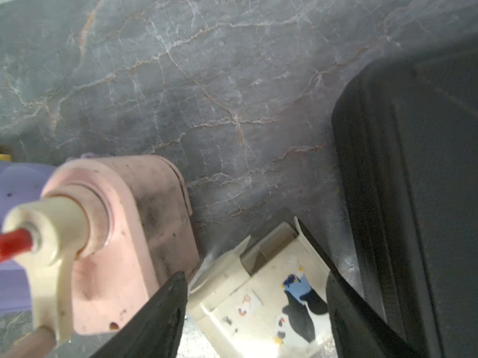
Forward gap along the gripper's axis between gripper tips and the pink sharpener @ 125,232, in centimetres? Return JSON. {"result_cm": 1.3}
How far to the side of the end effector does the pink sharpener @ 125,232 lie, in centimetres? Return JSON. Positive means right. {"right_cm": -6.6}
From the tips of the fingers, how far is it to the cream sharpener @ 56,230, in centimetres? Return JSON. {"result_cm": 8.7}
